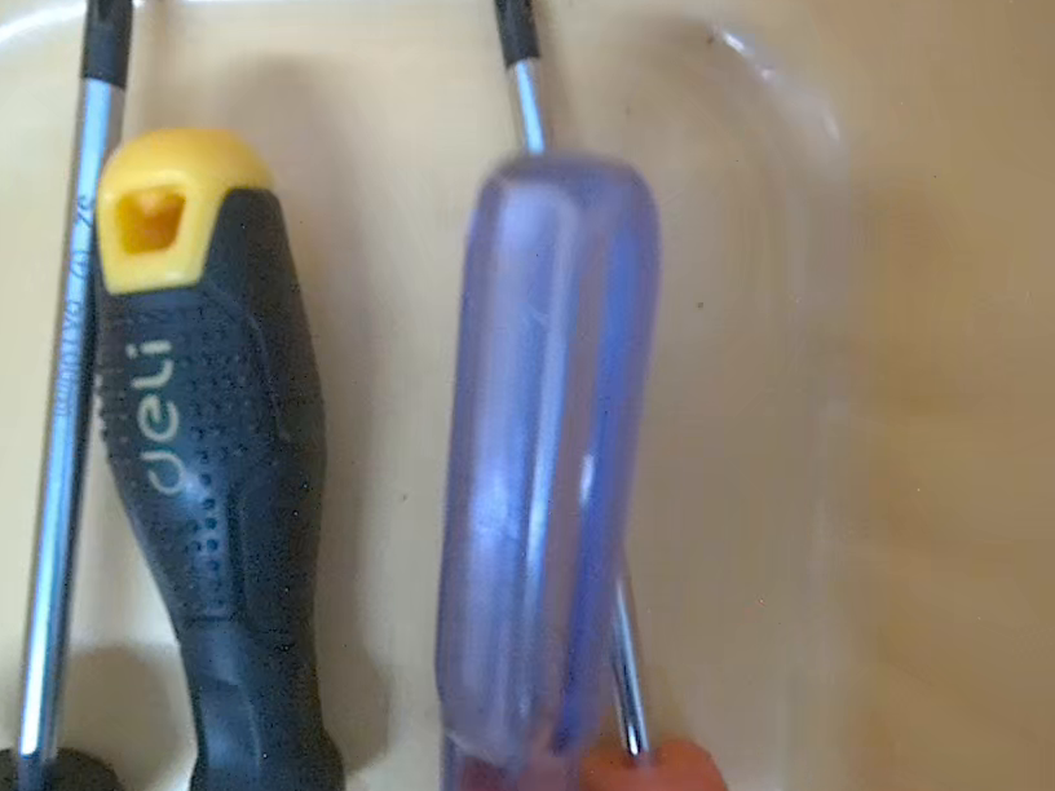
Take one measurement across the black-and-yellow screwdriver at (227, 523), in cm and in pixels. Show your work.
Actual size ≈ 2.1 cm
Edges: (135, 531), (319, 517)
Apparent size = sqrt((319 - 135)^2 + (531 - 517)^2) = 185 px
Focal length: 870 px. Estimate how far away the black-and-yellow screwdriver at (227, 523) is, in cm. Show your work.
Depth = focal length * actual size / apparent size = 870 * 2.1 / 185 = 9.9 cm
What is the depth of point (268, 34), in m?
0.12
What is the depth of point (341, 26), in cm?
11.6
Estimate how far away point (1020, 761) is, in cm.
9.3
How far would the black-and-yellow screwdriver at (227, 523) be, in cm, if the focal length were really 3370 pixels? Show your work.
Depth = focal length * actual size / apparent size = 3370 * 2.1 / 185 = 38.3 cm
